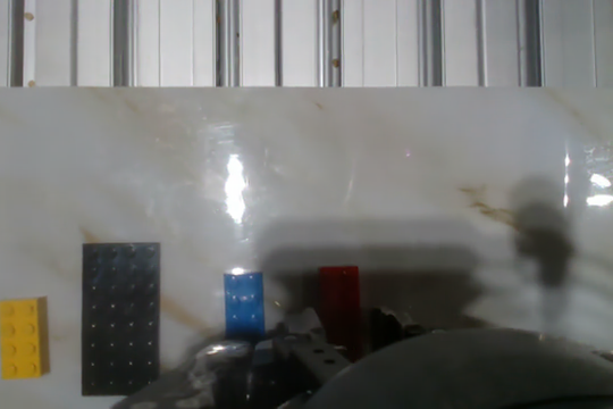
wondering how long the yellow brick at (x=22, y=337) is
3 cm

